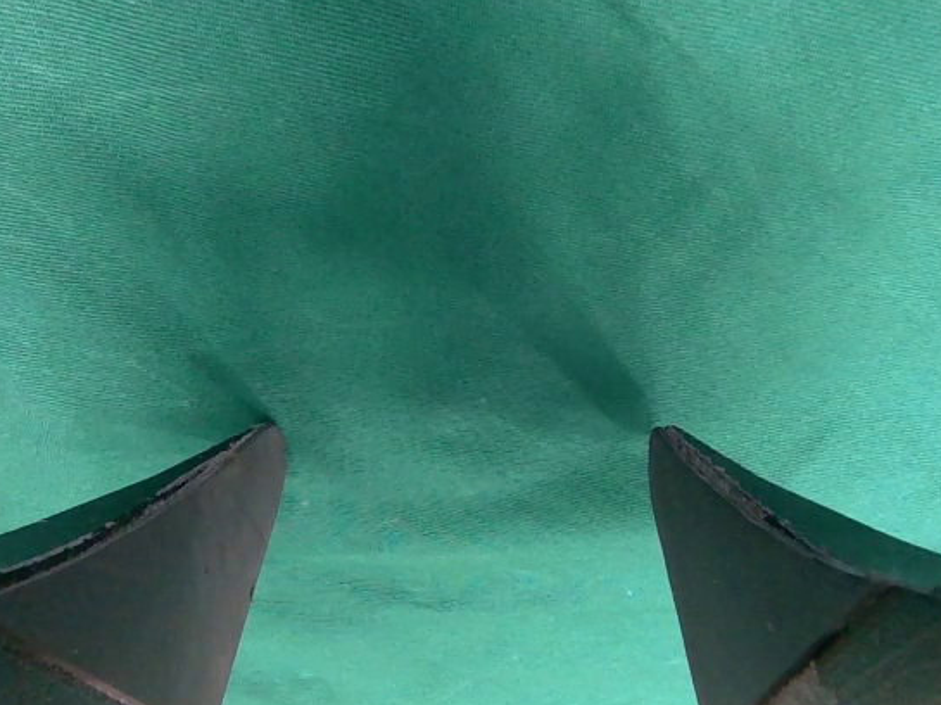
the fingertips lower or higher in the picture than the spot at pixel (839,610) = higher
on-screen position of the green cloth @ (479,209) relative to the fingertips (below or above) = above
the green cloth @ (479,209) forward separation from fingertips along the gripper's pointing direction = 1.6 centimetres
